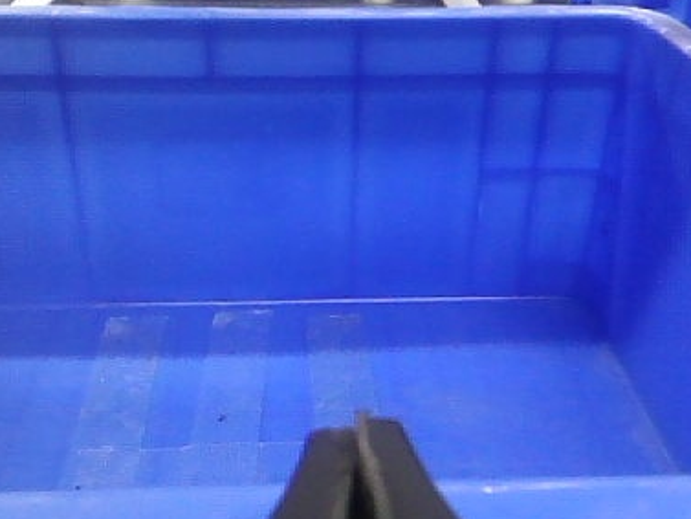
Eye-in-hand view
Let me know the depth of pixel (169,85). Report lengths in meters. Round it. 0.43 m.
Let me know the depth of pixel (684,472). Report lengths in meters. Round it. 0.38 m.
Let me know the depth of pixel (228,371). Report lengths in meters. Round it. 0.44 m.
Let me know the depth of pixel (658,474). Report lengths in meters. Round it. 0.39 m.
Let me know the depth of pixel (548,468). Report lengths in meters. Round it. 0.39 m.
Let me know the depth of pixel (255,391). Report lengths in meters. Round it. 0.43 m.
